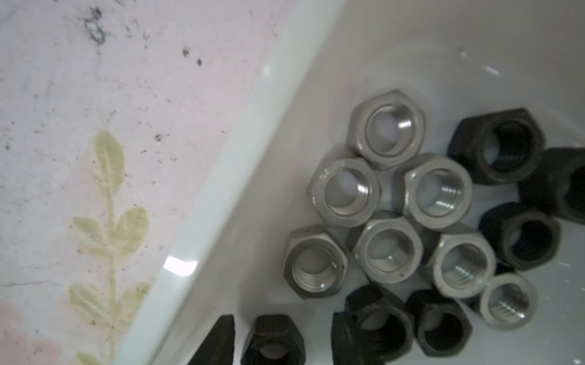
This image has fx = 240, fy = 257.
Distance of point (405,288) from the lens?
10.4 cm
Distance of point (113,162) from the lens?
9.9 cm
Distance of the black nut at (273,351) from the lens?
10.1 cm
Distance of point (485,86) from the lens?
9.9 cm
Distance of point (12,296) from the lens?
10.4 cm
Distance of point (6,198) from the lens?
10.0 cm
